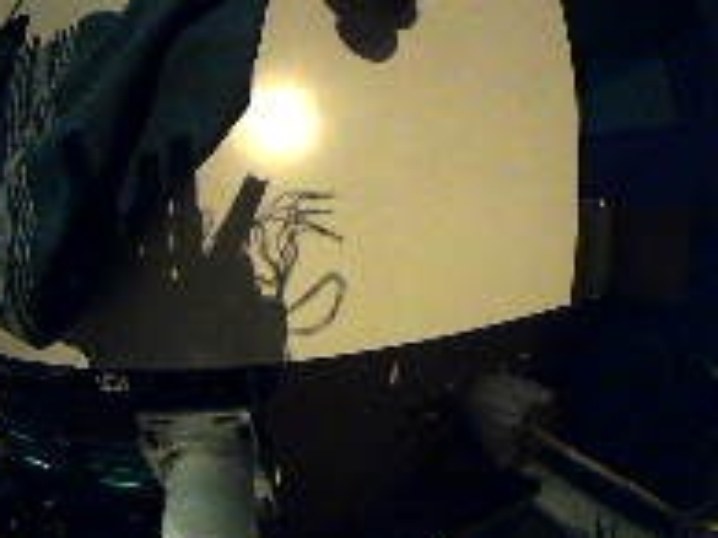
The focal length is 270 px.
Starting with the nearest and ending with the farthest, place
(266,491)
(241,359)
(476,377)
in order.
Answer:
1. (241,359)
2. (266,491)
3. (476,377)

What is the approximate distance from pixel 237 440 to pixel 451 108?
1.409ft

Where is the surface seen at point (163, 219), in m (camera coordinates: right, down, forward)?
(-0.153, -0.036, 0.192)

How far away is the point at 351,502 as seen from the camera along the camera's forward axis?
1488 mm

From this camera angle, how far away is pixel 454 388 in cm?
158.6

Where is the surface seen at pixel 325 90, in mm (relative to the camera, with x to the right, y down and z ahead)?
(-33, -152, 212)

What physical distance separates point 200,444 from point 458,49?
20.64 inches

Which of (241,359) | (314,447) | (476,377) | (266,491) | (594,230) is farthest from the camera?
(476,377)

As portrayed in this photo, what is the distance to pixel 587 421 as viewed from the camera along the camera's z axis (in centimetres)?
124.1

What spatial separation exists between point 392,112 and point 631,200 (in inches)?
56.07

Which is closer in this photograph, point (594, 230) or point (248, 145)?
point (248, 145)

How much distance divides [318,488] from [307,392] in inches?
27.93

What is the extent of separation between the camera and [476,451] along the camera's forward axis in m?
1.479

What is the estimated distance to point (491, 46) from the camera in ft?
0.827

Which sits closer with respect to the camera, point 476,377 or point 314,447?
point 314,447

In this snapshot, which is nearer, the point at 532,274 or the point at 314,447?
the point at 532,274

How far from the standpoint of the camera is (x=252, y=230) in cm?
21.5

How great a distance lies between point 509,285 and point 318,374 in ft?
3.842

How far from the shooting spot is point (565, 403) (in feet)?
4.673

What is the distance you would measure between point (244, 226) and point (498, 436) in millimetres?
1600

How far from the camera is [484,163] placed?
27.2 centimetres

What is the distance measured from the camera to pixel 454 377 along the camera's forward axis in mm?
1584

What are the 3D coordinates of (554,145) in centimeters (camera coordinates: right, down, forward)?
(26.9, -17.3, 30.5)
